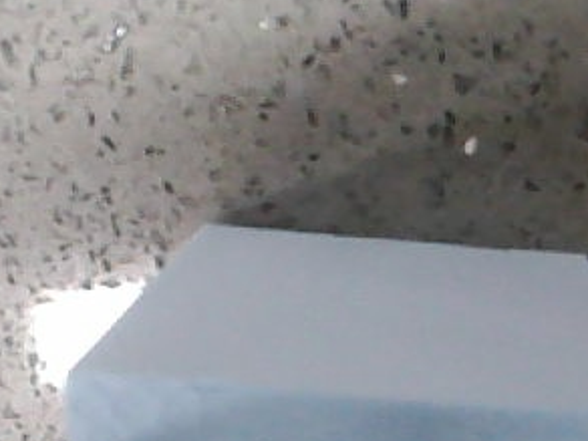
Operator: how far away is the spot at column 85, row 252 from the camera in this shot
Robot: 163 mm
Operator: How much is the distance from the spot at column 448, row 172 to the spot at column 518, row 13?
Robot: 26 mm
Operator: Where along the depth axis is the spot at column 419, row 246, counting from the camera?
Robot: 146 mm
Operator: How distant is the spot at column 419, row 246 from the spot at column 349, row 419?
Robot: 58 mm
